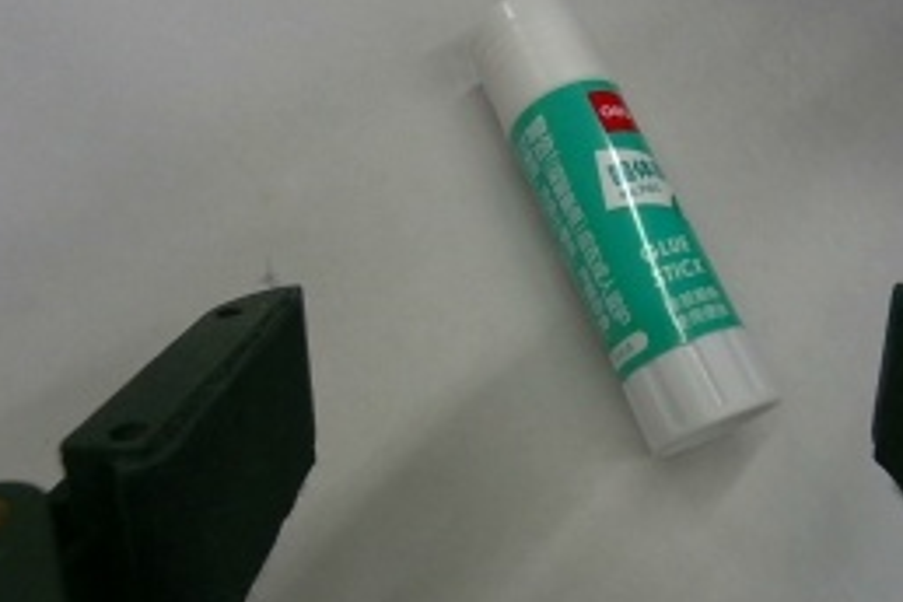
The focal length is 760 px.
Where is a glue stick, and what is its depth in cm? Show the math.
Pixel: (628, 218)
Endpoints: (557, 242), (670, 186)
Size in the image = sqrt((670 - 557)^2 + (242 - 186)^2) = 126 px
True size ≈ 2.4 cm
Distance = focal length * true size / size in the image = 760 * 2.4 / 126 = 14.5 cm
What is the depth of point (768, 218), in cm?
17.8
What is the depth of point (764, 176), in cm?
18.4
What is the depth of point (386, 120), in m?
0.169
